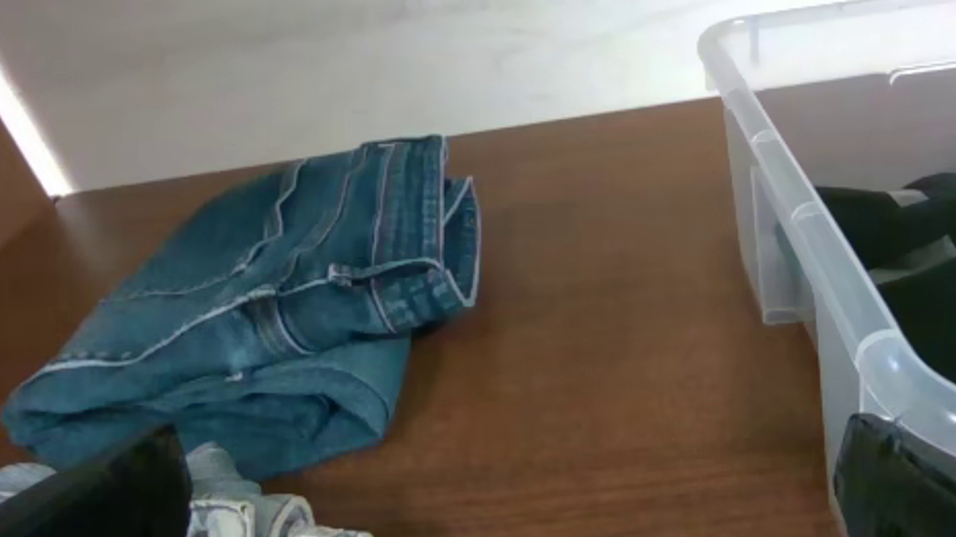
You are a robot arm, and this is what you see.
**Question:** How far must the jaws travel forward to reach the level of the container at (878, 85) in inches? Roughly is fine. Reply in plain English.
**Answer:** The forward distance from the fingertips along the approach axis to the container is 11 in.

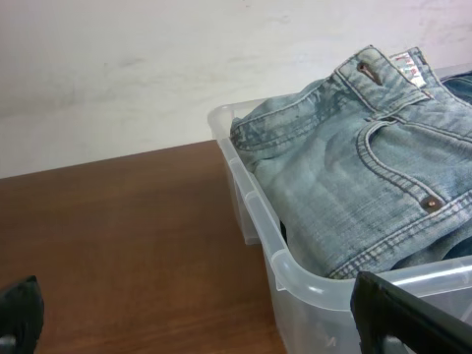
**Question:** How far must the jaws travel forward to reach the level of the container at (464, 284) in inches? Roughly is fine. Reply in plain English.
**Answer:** The forward distance from the fingertips along the approach axis to the container is 1 in.

